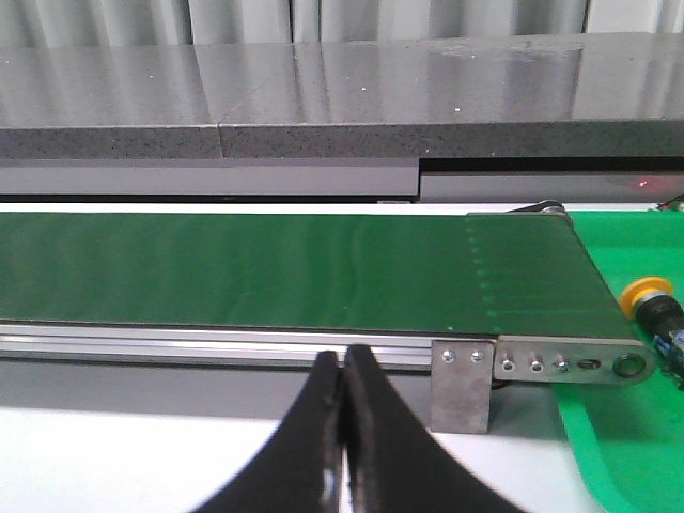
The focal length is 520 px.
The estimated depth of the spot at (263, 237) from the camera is 40 centimetres.
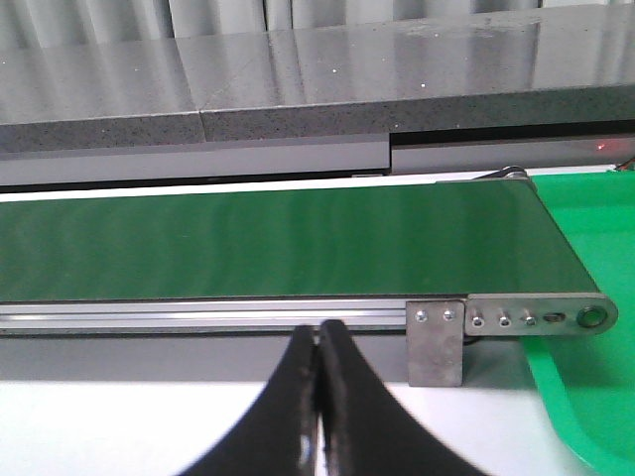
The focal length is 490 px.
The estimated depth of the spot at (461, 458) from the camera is 6 centimetres.
